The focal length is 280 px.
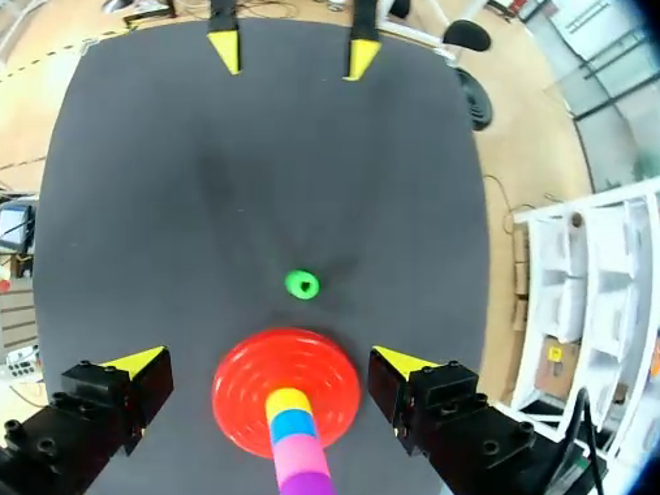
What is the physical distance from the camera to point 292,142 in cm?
31.6

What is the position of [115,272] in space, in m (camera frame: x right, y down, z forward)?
(-0.250, 0.029, 0.251)

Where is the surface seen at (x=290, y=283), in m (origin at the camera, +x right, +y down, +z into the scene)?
(-0.037, 0.034, 0.262)

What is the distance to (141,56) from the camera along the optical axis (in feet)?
0.897

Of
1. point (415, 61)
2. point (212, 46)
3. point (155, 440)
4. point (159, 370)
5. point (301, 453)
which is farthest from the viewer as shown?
point (415, 61)

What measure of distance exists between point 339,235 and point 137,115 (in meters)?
0.312

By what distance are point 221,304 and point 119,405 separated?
23.8 centimetres

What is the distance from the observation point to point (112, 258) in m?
0.252

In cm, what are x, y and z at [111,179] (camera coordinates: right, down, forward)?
(-26.8, -9.1, 25.7)

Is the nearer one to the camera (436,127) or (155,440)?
(155,440)

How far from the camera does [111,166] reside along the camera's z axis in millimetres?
258

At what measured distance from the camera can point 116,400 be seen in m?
0.050

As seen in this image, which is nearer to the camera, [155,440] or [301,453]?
[301,453]

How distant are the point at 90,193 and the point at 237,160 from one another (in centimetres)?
20.3

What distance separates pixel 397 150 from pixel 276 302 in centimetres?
25.0

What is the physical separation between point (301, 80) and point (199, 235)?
0.815ft

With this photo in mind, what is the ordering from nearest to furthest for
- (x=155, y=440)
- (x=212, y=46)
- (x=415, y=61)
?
(x=155, y=440), (x=212, y=46), (x=415, y=61)

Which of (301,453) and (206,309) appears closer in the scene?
(301,453)

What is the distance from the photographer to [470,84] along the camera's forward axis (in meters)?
0.913

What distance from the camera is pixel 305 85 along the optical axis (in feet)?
1.078

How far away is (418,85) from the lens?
0.376 m

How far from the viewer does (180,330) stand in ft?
0.873

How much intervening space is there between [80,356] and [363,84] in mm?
549
